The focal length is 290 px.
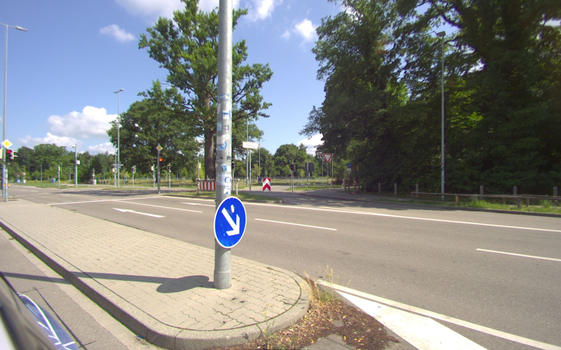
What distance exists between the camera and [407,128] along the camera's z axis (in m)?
21.7

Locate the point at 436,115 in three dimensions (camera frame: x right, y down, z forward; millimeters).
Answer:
(11274, -3972, 20451)

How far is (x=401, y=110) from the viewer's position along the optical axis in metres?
19.9

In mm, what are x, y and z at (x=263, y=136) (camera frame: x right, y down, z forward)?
(-2217, -6198, 50050)

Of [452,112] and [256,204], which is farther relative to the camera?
[452,112]

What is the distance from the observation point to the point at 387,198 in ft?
66.9

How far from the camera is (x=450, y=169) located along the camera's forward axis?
20708 mm

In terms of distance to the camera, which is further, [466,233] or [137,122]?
[137,122]

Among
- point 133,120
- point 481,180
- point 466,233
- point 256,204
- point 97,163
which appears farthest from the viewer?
point 97,163

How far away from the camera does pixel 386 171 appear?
23200 millimetres

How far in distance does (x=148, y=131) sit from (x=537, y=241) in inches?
2987

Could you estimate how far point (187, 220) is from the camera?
33.0 ft

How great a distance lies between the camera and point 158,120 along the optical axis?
64.3 meters

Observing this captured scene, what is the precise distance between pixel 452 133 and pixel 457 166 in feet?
7.07

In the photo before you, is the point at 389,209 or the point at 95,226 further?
the point at 389,209

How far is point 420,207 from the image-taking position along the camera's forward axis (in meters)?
14.7

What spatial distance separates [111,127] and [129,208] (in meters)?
61.7

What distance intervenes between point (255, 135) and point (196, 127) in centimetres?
2261

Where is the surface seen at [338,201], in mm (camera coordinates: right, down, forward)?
(4167, 1797, 19506)

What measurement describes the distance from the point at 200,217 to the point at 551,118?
1954 cm

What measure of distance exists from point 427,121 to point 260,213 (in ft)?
50.3

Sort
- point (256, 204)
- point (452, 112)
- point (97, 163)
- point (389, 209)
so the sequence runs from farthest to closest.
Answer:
point (97, 163) > point (452, 112) > point (256, 204) > point (389, 209)

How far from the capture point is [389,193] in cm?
2254
